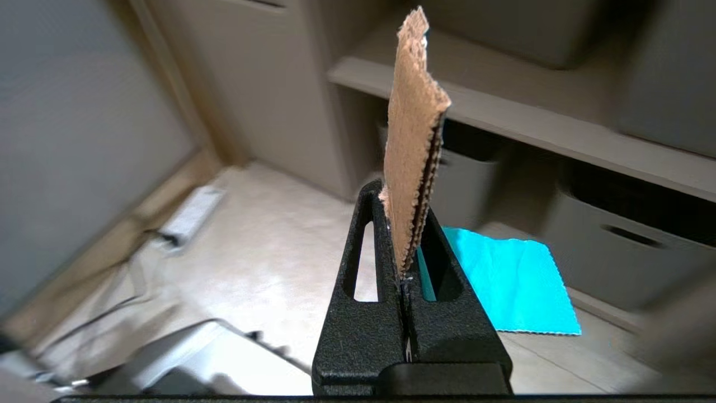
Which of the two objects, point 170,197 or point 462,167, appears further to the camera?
point 170,197

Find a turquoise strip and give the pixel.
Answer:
(503,286)

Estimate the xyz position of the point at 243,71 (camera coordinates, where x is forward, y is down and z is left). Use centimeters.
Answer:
(84.7, -30.0, 27.3)

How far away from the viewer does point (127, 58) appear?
0.83 metres

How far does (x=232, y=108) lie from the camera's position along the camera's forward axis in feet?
3.38

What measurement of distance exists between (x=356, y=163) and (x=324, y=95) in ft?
0.73

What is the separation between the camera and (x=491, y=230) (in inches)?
34.98

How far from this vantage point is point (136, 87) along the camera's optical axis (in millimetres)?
875

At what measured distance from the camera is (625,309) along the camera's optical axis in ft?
2.41

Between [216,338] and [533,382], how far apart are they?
0.63m

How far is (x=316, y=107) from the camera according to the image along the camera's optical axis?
0.79m

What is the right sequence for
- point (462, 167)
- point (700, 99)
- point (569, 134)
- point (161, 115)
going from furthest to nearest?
point (161, 115) > point (462, 167) > point (569, 134) > point (700, 99)

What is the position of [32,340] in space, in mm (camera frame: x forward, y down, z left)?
(889, 348, 811)

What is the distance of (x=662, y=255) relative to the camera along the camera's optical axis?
568mm

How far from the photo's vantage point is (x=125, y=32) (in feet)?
2.66

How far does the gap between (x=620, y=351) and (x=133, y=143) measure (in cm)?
122.7

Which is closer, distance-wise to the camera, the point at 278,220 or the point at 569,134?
the point at 569,134

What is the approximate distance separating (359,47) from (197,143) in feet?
2.02
